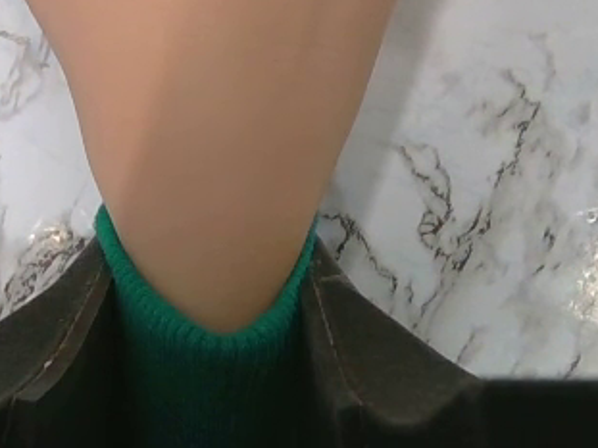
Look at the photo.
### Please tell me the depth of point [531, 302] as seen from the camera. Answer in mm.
198 mm

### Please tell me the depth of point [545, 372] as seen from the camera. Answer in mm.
202 mm

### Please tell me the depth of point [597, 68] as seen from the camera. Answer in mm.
184 mm

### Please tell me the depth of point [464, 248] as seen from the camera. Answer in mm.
198 mm

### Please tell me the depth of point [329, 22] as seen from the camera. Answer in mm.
110 mm

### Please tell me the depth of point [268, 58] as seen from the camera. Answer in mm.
108 mm

